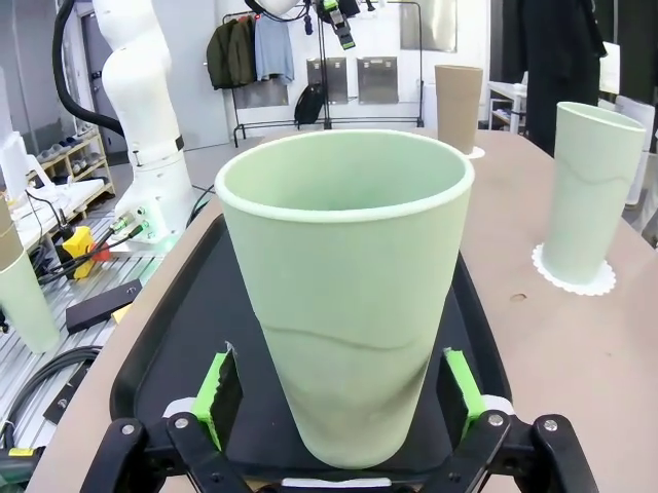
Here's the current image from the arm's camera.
From where this photo was taken, how far away is pixel (73, 143)? [centimeters] Tell me briefly.
It's roughly 252.0 cm from the lens.
From this vantage point, how far off is pixel (104, 32)? [centimeters] Tell me briefly.
Close to 49.3 cm.
How far from the camera would you say pixel (114, 233) is? [centimeters] Tell me briefly.
Roughly 64.7 cm from the viewpoint.
Need depth of pixel (578, 270) from the camera. [centimeters] Tell me briefly.
Roughly 29.3 cm.
Depth comparison between pixel (217, 309) and pixel (223, 78): which is farther? Tell me briefly.
The more distant is pixel (223, 78).
what is distance of pixel (270, 100) to the camera
[centimeters] Tell me briefly.
Pixel (270, 100) sits about 362.0 cm away.
Let me check the distance from pixel (73, 143) to pixel (217, 309). [centimeters] Tell me briefly.
318.6 cm
If you stretched a string from pixel (223, 78) straight to pixel (114, 233), how long would it be? [centimeters] Tell me briefly.
I'd say 324.6 cm.
